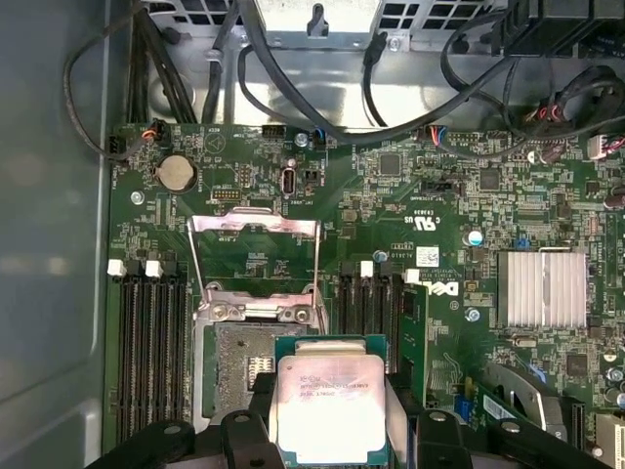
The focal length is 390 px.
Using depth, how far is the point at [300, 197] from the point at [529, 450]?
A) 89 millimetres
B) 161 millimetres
B
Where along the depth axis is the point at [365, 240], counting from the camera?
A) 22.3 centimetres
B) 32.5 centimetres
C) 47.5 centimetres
A
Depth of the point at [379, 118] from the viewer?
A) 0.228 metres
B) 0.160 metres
A
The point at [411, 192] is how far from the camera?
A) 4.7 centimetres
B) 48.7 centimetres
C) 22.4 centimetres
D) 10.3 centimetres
C
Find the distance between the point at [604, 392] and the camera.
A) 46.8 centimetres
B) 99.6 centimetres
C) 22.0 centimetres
C
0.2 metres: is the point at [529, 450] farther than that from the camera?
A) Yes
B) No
B
